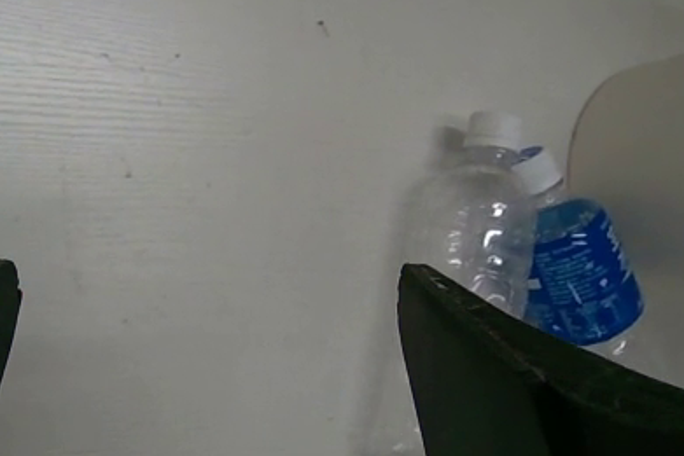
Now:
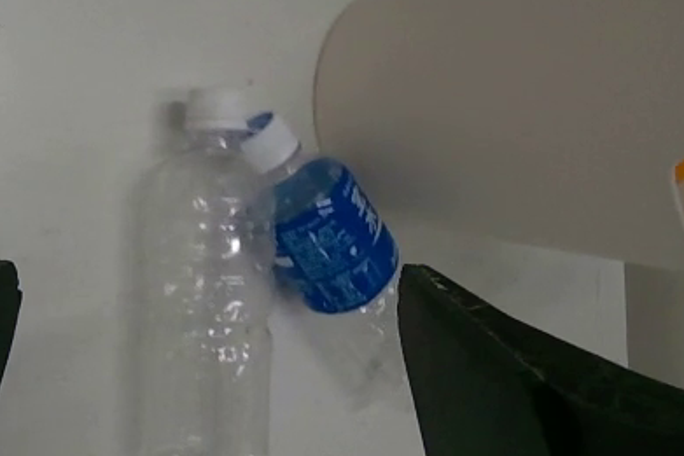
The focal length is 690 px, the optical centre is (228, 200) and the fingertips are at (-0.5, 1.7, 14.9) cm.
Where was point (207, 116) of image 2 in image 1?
[487, 134]
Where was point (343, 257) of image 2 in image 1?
[593, 286]
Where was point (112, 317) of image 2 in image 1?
[371, 298]
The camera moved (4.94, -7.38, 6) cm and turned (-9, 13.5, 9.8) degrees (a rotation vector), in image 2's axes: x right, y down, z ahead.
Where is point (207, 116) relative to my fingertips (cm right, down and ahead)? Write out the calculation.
Same point in image 1: (487, 134)
Lens distortion: small
Without the rotation = (487, 134) rotated by (9, -13.5, -9.8) degrees = (296, 0)
Shift in y = 0 - 116 = -116 px
Pixels from centre = 0 - 200 = -200 px
Depth = (focal length * move down - pixels from centre * move ahead) / shift = (690 * (-7.38) - (-200) * 6) / (-116) = (-5092.2 - (-1200)) / (-116) = -3892.2 / (-116) = 33.6 cm
Right of the camera = (x - centre x) * depth / focal length = (207 - 228) * 33.6 / 690 = -1.0 cm
Down from the camera = (y - centre y) * depth / focal length = (116 - 200) * 33.6 / 690 = -4.1 cm
Offset = (right, down, depth) - fingertips = (-1.0, -4.1, 33.6) - (-0.5, 1.7, 14.9) = (-0.5, -5.8, 18.7) cm
Between the fingers? no
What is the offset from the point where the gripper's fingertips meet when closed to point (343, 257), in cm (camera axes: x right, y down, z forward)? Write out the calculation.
Same point in image 1: (593, 286)
Lens distortion: small
Without the rotation = (593, 286) rotated by (9, -13.5, -9.8) degrees = (405, 130)
Shift in y = 130 - 257 = -127 px
Pixels from centre = 130 - 200 = -70 px
Depth = (focal length * move down - pixels from centre * move ahead) / shift = (690 * (-7.38) - (-70) * 6) / (-127) = (-5092.2 - (-420)) / (-127) = -4672.2 / (-127) = 36.8 cm
Right of the camera = (x - centre x) * depth / focal length = (343 - 228) * 36.8 / 690 = 6.1 cm
Down from the camera = (y - centre y) * depth / focal length = (257 - 200) * 36.8 / 690 = 3.0 cm
Offset = (right, down, depth) - fingertips = (6.1, 3.0, 36.8) - (-0.5, 1.7, 14.9) = (6.6, 1.3, 21.9) cm
Between the fingers? no
